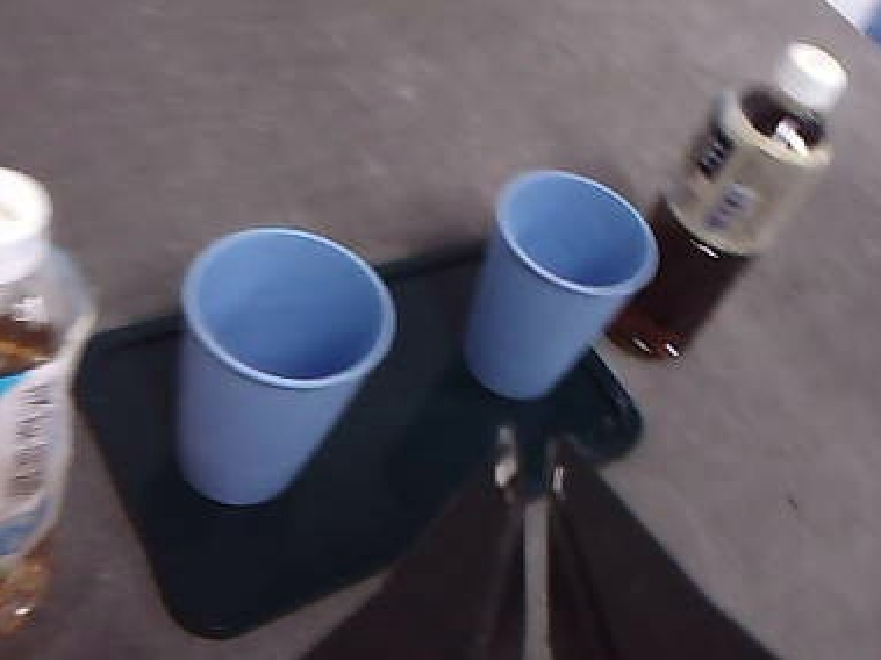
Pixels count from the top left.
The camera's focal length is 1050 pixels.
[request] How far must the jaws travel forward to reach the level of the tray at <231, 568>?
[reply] 27.1 centimeters.
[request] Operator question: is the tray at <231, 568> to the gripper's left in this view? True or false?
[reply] True.
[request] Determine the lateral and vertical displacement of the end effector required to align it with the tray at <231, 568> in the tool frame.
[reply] Left: 13.2 centimeters, down: 22.9 centimeters.
